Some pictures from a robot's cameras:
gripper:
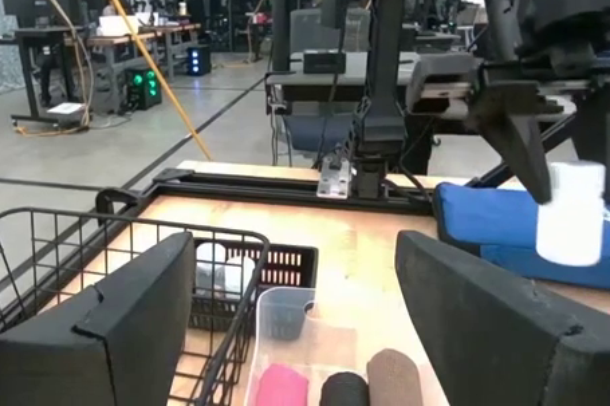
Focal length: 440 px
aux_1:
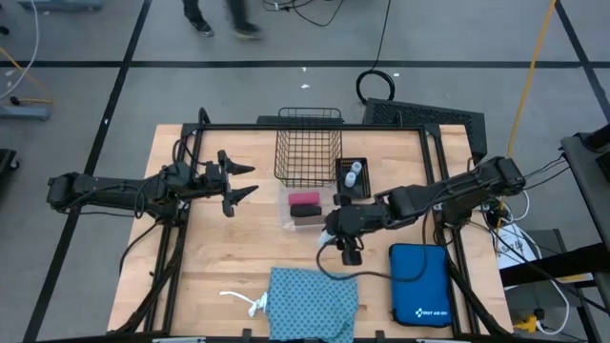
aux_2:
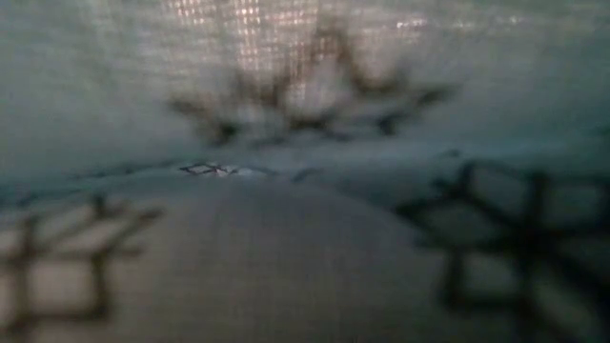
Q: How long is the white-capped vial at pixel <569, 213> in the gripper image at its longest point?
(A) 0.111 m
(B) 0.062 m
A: B
